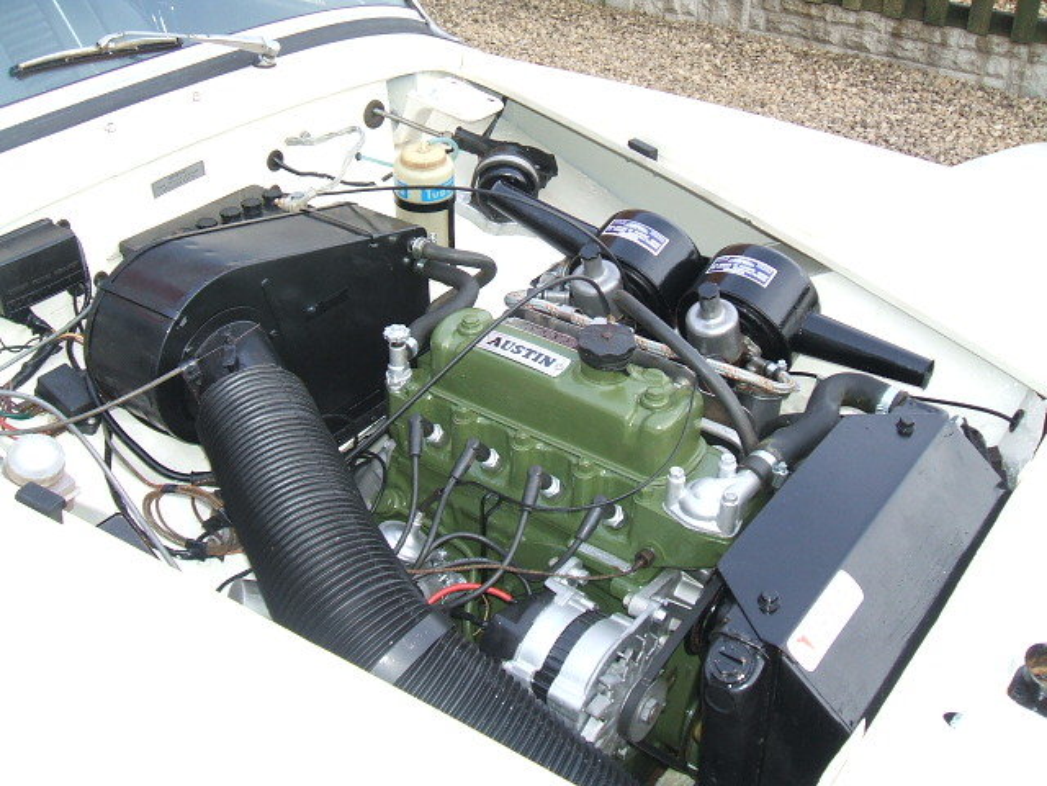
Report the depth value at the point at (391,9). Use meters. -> Looks like 2.859 meters.
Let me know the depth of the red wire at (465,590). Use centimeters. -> Approximately 197.2 centimeters.
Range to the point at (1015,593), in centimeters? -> Around 176.1 centimeters.
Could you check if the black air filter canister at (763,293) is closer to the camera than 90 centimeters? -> no
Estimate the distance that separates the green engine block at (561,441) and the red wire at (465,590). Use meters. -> Best guess: 0.203 meters.
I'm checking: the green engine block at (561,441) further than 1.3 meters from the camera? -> yes
